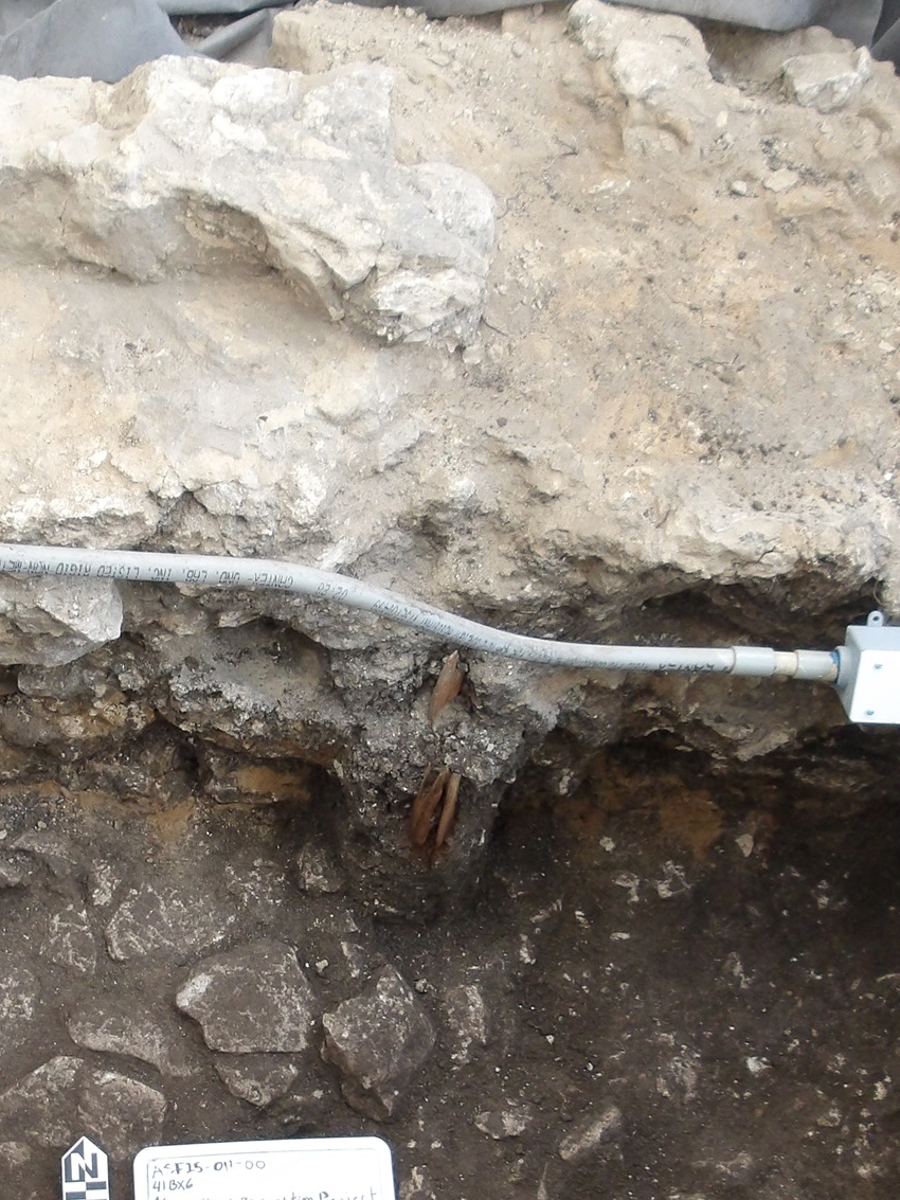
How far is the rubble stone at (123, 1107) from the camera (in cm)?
215.7
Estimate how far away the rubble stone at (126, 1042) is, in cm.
219.2
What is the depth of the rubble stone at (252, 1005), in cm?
214.3
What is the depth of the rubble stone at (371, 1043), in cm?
219.2
